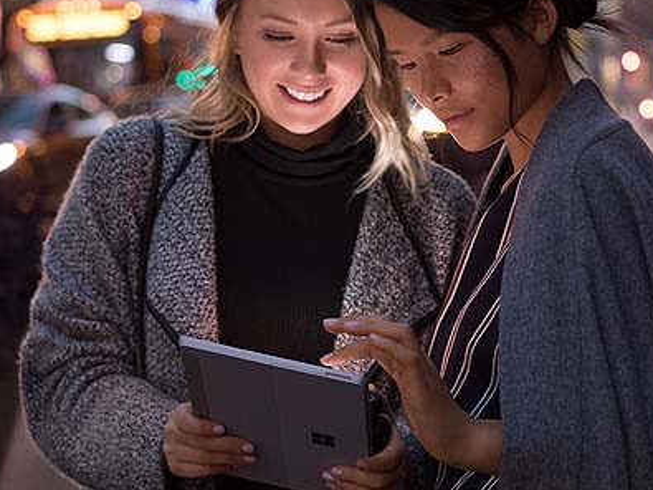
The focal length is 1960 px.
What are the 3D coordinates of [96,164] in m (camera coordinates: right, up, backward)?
(-0.34, 0.12, -2.89)

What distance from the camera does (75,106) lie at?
23418mm

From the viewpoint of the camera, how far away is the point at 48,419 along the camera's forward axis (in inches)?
114

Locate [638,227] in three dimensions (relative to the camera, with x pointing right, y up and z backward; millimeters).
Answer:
(361, 20, -2256)

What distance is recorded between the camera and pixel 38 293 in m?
2.90

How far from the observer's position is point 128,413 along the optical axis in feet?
9.17

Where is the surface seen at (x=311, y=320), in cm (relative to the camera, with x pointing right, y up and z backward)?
(-2, -11, -292)

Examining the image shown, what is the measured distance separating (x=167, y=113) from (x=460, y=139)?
0.72 metres

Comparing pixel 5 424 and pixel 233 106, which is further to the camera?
pixel 5 424

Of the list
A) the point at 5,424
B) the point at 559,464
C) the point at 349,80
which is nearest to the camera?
the point at 559,464

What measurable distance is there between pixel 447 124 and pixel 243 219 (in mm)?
565

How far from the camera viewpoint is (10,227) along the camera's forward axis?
6.17 metres

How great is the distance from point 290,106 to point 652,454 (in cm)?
90

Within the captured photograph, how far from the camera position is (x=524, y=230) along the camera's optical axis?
230cm

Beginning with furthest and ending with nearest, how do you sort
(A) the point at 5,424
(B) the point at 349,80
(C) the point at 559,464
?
(A) the point at 5,424 → (B) the point at 349,80 → (C) the point at 559,464

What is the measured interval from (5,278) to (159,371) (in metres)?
3.29

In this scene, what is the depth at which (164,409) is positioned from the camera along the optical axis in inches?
110

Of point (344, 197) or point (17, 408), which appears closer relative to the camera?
point (344, 197)

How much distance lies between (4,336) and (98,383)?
3.18m

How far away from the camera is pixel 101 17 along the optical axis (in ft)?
113

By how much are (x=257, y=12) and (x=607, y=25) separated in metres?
0.56

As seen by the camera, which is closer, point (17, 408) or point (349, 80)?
point (349, 80)

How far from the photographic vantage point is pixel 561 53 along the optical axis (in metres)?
2.51
